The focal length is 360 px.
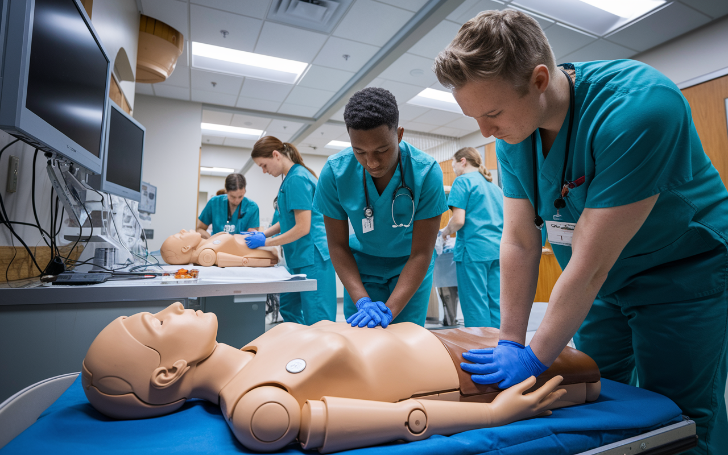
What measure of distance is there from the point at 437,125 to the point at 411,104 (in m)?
1.12

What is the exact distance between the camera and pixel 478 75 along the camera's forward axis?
83cm

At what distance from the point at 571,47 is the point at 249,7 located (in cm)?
344

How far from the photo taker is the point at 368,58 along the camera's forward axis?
172 inches

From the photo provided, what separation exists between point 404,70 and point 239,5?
2.05 meters

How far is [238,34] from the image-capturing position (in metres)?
3.83

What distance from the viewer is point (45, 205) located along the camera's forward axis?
5.23 ft

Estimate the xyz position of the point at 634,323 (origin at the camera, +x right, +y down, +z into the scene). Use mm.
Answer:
(752, 268, 1011)

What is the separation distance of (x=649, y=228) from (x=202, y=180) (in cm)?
1208

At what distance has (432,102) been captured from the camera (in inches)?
225

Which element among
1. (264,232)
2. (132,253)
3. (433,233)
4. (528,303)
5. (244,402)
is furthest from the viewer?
(264,232)

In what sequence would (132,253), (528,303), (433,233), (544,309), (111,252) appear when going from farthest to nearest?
1. (544,309)
2. (132,253)
3. (111,252)
4. (433,233)
5. (528,303)

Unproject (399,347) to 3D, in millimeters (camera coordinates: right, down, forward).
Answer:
(89, 299, 907)

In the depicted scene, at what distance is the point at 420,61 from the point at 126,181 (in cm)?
347

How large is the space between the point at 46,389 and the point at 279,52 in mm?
4090

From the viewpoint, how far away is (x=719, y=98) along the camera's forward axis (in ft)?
11.5

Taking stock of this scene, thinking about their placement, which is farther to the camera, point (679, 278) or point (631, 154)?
point (679, 278)

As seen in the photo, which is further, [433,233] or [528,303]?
[433,233]

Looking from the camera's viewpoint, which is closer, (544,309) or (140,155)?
(140,155)

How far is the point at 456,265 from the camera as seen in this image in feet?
9.57

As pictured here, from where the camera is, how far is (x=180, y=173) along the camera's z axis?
210 inches

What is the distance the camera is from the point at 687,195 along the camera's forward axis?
2.83ft

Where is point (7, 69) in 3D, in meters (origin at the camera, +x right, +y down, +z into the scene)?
(-0.85, -0.38, 0.87)
